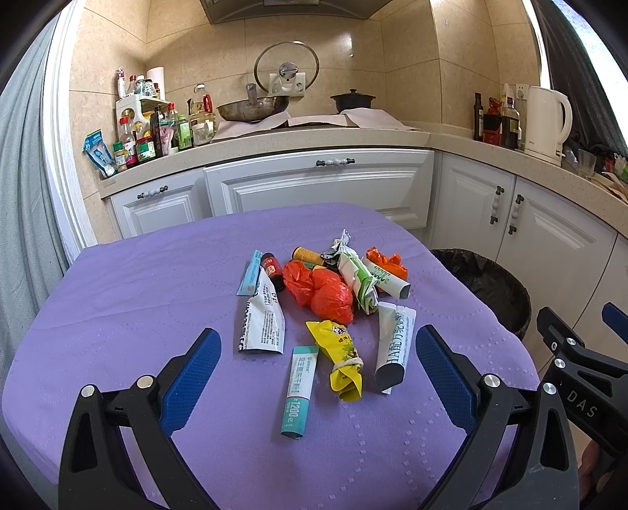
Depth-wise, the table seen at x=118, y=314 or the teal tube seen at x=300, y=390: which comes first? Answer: Should be the teal tube.
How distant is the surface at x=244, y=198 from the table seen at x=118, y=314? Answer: I get 50.5 centimetres.
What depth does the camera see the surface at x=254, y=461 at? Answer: That's 12.2 centimetres.
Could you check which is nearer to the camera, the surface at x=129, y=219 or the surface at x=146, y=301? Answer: The surface at x=146, y=301.
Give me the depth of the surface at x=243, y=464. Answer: That's 11.9 centimetres.
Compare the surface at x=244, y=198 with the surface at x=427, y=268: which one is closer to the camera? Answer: Should be the surface at x=427, y=268.
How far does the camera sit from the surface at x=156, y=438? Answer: The depth is 4.1 centimetres.
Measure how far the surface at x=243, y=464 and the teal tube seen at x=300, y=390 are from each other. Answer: My estimate is 7.4 centimetres.
